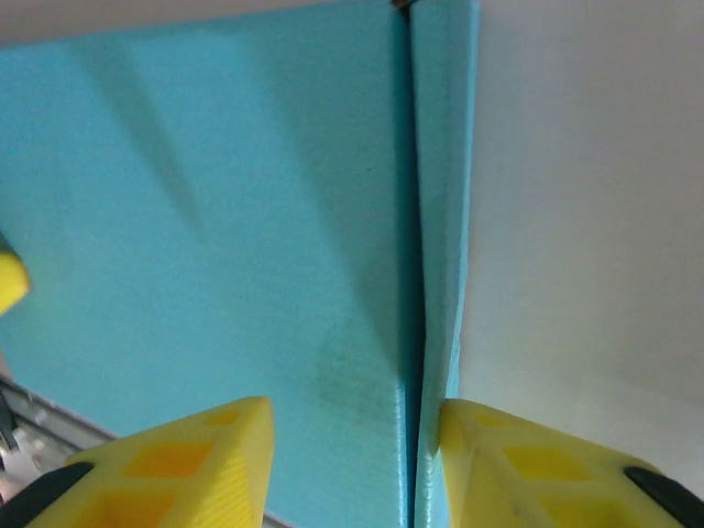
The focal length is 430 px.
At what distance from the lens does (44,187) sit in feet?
0.545

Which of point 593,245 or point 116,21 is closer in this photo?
point 593,245

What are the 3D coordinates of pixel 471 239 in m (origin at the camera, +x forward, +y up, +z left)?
(0.095, 0.005, -0.027)

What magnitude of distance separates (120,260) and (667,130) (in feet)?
0.536

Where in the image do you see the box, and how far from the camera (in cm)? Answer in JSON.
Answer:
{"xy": [220, 198], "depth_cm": 11.8}

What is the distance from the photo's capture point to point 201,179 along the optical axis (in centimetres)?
11.9

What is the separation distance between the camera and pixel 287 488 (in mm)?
161

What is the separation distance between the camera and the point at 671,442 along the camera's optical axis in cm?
9.2

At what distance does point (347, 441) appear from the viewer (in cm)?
13.0

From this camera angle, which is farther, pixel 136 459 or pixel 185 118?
pixel 185 118

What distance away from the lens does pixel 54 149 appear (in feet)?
0.497

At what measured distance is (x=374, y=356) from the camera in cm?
11.0

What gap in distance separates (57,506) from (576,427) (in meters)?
0.102

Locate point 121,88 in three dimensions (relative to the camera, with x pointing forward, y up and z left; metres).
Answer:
(0.121, 0.050, 0.065)

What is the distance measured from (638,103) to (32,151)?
19.0cm

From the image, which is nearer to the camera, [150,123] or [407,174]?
[407,174]

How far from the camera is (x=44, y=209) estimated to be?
6.81 inches

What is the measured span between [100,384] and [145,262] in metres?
0.106
